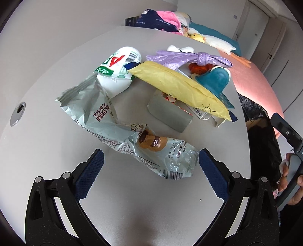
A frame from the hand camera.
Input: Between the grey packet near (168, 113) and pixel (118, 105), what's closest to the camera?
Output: the grey packet near (168, 113)
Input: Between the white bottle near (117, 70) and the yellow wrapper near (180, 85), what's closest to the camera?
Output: the yellow wrapper
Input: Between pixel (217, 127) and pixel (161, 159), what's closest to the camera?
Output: pixel (161, 159)
